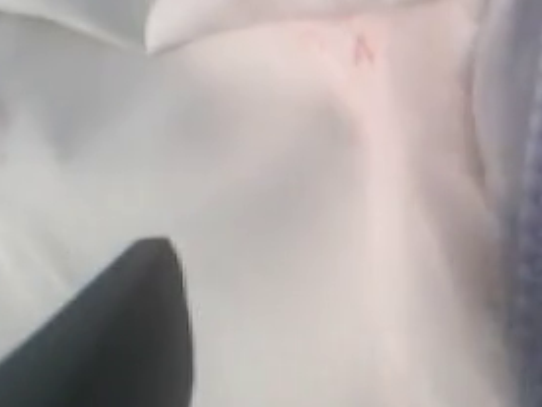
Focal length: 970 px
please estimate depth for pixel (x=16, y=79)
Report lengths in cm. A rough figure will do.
Approx. 27 cm.
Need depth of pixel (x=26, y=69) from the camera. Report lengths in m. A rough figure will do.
Approx. 0.26 m.
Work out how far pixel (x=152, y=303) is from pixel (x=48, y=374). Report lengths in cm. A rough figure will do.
Approx. 2 cm.
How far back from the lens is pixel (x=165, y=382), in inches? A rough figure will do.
Approx. 5 in.
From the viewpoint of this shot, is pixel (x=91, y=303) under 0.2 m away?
Yep.
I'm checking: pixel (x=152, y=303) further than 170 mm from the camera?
Nope.
